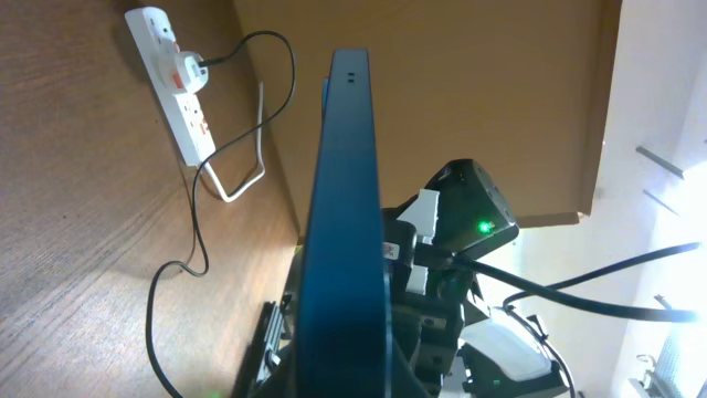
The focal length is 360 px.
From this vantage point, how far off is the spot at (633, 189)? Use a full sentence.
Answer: In camera coordinates, the spot at (633, 189) has a depth of 2.46 m.
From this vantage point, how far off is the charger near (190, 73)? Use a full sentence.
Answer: In camera coordinates, the charger near (190, 73) has a depth of 0.45 m.
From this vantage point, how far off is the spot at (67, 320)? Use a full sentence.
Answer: In camera coordinates, the spot at (67, 320) has a depth of 0.31 m.
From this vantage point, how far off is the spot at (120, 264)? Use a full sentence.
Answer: In camera coordinates, the spot at (120, 264) has a depth of 0.37 m.
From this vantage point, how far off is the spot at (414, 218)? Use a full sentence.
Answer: In camera coordinates, the spot at (414, 218) has a depth of 0.19 m.
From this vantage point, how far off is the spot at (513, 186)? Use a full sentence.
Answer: In camera coordinates, the spot at (513, 186) has a depth of 0.91 m.
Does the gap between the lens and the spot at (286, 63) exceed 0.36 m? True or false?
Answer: True
